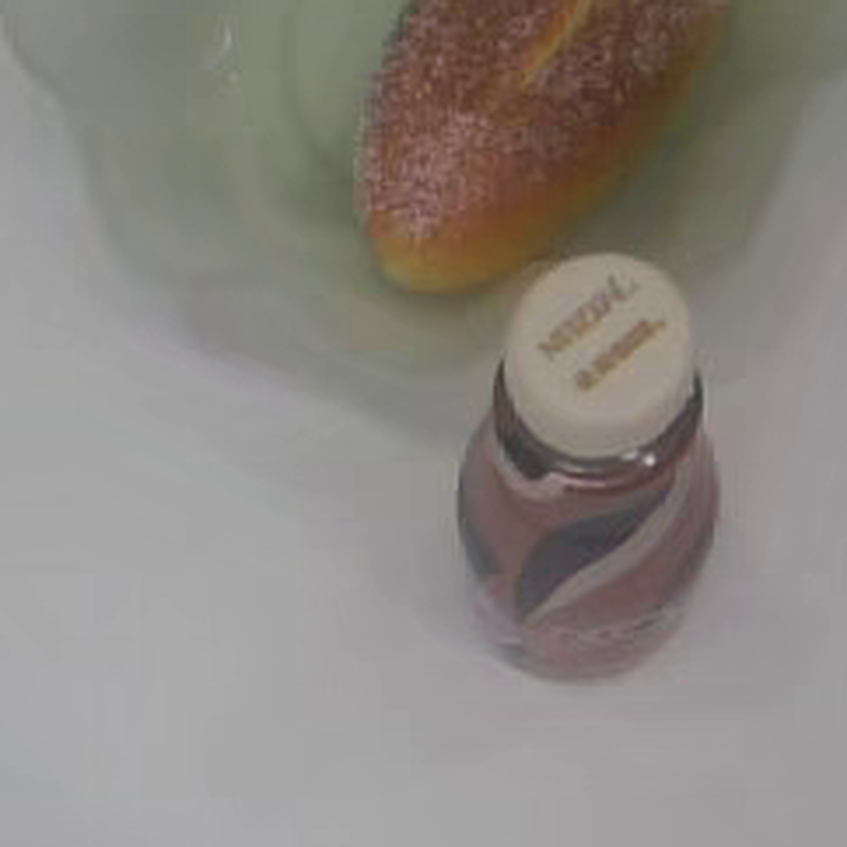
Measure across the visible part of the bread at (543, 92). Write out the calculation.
Physical size ≈ 6.7 cm
Opposite edges: (409, 3), (639, 157)
Size in the image = sqrt((639 - 409)^2 + (157 - 3)^2) = 277 px
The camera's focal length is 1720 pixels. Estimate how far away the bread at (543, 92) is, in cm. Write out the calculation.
Distance from the camera = focal length * physical size / size in the image = 1720 * 6.7 / 277 = 41.6 cm
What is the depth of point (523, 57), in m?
0.41
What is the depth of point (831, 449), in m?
0.44
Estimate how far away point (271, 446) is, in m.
0.46
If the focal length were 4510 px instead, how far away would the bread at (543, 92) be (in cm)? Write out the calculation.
Distance from the camera = focal length * physical size / size in the image = 4510 * 6.7 / 277 = 109.1 cm
